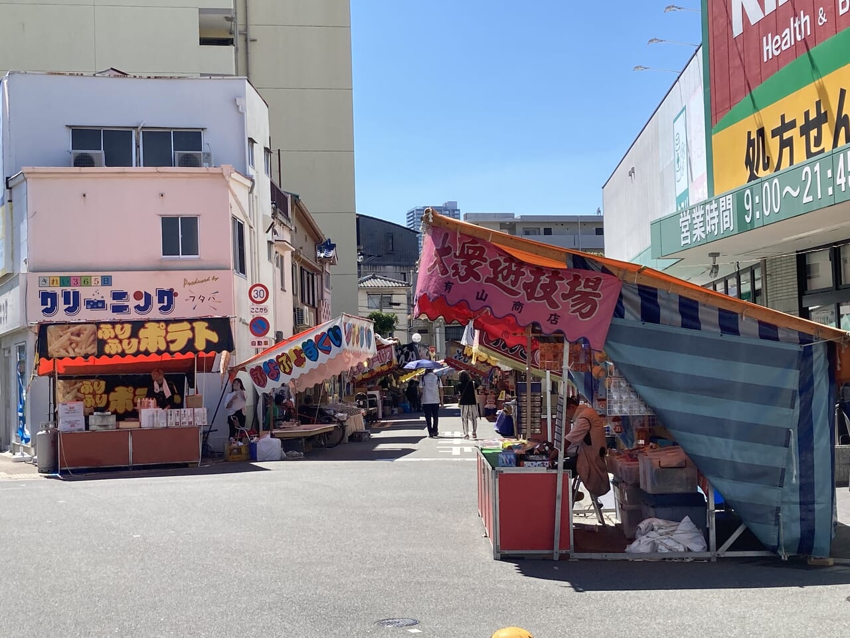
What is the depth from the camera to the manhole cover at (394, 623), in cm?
690.6
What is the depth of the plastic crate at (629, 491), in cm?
999.2
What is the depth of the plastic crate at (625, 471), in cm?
1001.6
